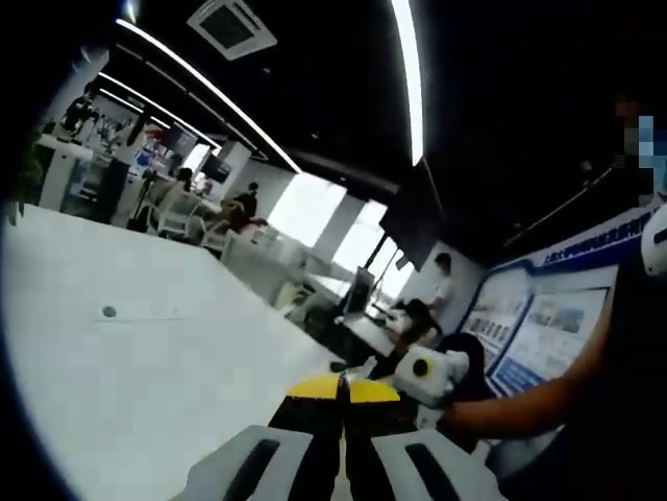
Which one is closer to the lens, the spot at pixel column 253, row 389 or the spot at pixel column 336, row 343, in this image?
A) the spot at pixel column 253, row 389
B) the spot at pixel column 336, row 343
A
Work out how far the spot at pixel column 335, row 228 is from the camera's viewpoint.
A) 4915mm
B) 8576mm
C) 14964mm
A
Compute the depth of the spot at pixel column 290, row 379 in camera coordinates.
A) 523mm
B) 271mm
C) 141mm
A
Which is farther from the spot the photo was taken from, the spot at pixel column 197, row 396 or the spot at pixel column 452, row 246?
A) the spot at pixel column 197, row 396
B) the spot at pixel column 452, row 246
B
Quick one: depth of the spot at pixel column 427, row 423?
A) 308mm
B) 131mm
C) 201mm
D) 471mm
C
how far the spot at pixel column 452, row 246 from the spot at pixel column 427, row 423
A) 4463mm
B) 7303mm
C) 2727mm
D) 11951mm
A
Give an estimate of the distance between the spot at pixel column 336, row 343 and the spot at pixel column 253, row 389.
A) 60mm
B) 125mm
C) 262mm
D) 550mm
D
